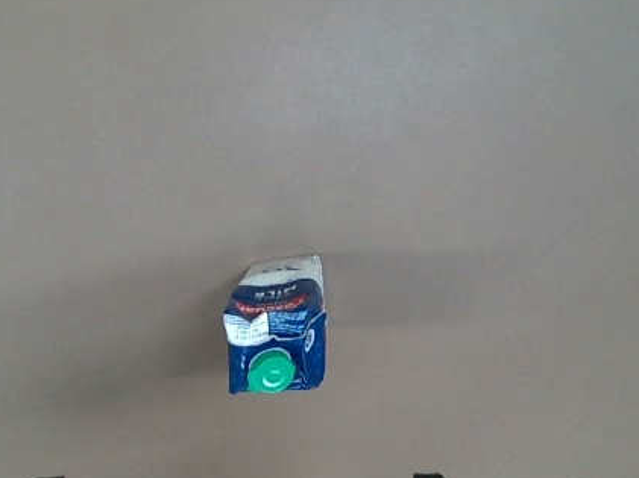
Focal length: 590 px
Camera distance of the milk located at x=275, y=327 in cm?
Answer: The camera is separated from the milk located at x=275, y=327 by 41.6 centimetres.
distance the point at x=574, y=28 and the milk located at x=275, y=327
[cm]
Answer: The distance of the point at x=574, y=28 from the milk located at x=275, y=327 is about 41.6 centimetres.
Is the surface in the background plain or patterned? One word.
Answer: Plain
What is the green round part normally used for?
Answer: It is a cap used to close the container and keep its contents from spilling.
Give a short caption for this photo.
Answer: Milk carton on a plain surface
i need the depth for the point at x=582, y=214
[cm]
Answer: The camera is separated from the point at x=582, y=214 by 61.5 centimetres.
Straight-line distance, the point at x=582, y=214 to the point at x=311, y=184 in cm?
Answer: The distance of the point at x=582, y=214 from the point at x=311, y=184 is about 27.6 centimetres.
